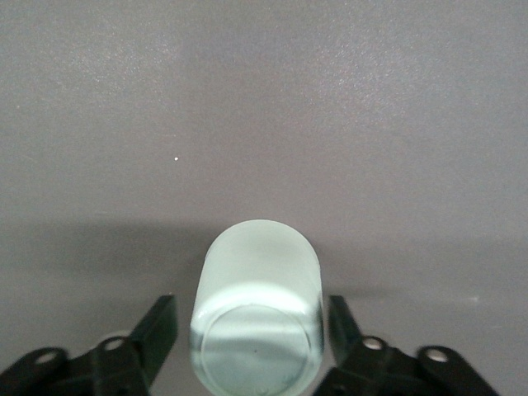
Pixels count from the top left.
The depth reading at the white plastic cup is 122 millimetres.
